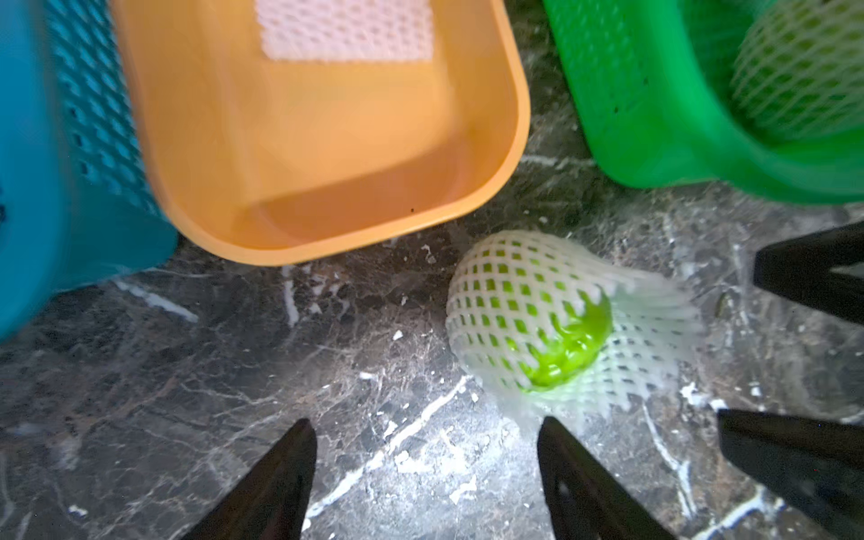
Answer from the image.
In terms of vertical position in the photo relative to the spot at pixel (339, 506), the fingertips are further up.
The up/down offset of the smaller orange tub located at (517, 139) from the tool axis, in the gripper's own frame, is 7.3 centimetres up.
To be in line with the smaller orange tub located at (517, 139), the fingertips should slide 4.1 centimetres right.
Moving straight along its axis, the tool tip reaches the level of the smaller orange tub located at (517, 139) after 7.9 centimetres.
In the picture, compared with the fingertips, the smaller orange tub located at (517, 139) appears higher.
